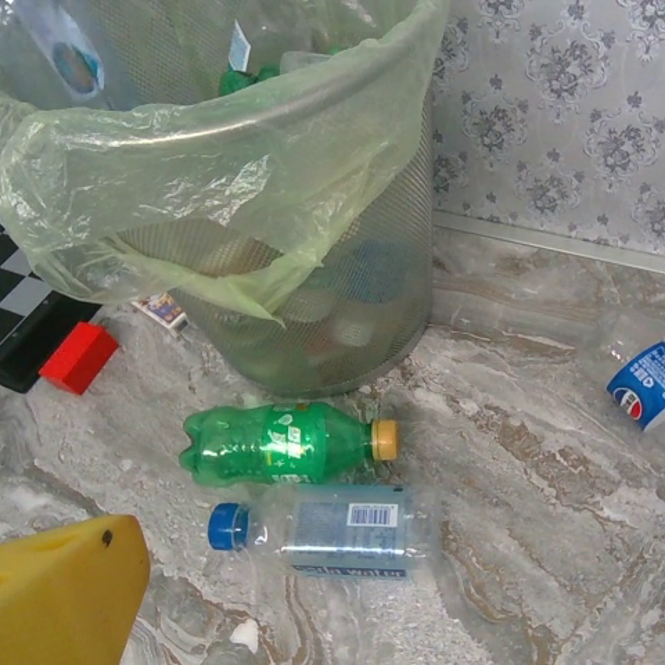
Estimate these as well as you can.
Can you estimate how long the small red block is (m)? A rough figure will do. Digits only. 0.06
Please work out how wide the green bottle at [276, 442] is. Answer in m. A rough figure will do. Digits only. 0.05
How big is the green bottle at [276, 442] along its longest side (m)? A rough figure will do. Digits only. 0.15
